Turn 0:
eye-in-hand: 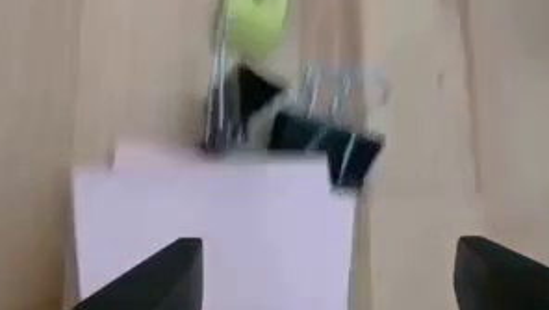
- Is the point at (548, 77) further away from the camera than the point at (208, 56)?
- yes
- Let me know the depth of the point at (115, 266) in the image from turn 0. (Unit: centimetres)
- around 16.0 cm
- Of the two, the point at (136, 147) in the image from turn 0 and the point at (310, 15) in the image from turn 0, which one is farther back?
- the point at (310, 15) in the image from turn 0
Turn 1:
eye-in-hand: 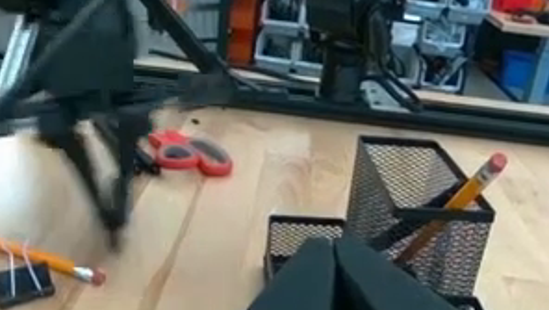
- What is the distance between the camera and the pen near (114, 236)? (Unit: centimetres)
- around 41.8 cm
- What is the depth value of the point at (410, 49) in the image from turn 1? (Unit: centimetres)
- around 208.1 cm
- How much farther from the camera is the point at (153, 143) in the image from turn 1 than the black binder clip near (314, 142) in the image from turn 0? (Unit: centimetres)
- 38.1 cm
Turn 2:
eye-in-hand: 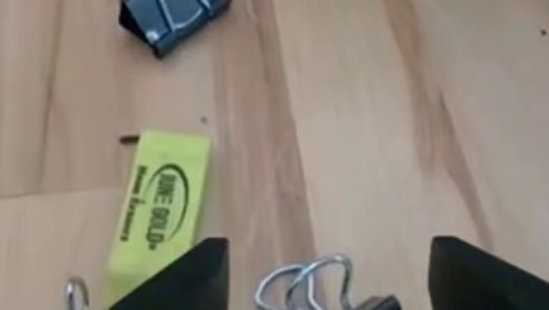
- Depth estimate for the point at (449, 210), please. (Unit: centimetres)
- around 16.3 cm
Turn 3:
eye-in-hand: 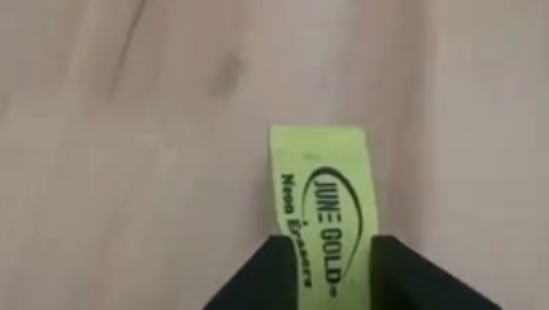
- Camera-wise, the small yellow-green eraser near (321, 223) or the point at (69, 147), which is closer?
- the small yellow-green eraser near (321, 223)
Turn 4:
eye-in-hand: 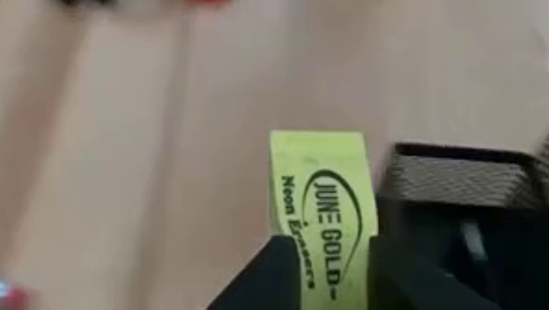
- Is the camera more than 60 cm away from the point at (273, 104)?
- no
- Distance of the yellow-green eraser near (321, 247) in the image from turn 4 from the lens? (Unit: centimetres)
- around 9.8 cm
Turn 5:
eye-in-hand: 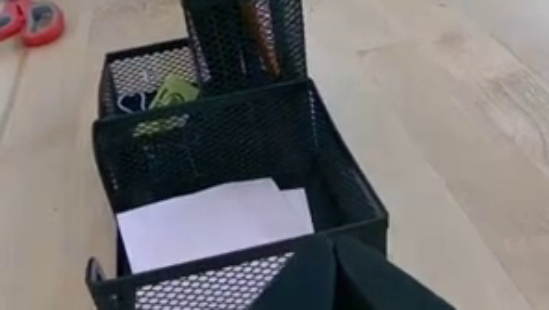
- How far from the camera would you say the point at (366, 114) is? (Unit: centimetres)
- around 34.4 cm
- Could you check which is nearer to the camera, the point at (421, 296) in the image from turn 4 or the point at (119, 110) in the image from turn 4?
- the point at (421, 296) in the image from turn 4
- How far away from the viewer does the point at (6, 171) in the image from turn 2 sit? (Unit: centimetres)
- around 16.5 cm
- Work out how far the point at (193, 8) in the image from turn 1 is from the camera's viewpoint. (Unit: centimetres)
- around 248.2 cm
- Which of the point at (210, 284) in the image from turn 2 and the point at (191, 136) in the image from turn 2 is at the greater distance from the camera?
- the point at (191, 136) in the image from turn 2
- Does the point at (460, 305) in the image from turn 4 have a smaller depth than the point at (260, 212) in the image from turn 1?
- yes
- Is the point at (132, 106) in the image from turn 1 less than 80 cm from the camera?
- yes
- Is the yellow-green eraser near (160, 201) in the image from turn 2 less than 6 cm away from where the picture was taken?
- no
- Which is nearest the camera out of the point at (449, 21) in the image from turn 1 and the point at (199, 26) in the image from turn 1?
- the point at (449, 21) in the image from turn 1
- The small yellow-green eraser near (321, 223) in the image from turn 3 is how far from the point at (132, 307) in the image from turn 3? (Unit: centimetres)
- around 4.2 cm
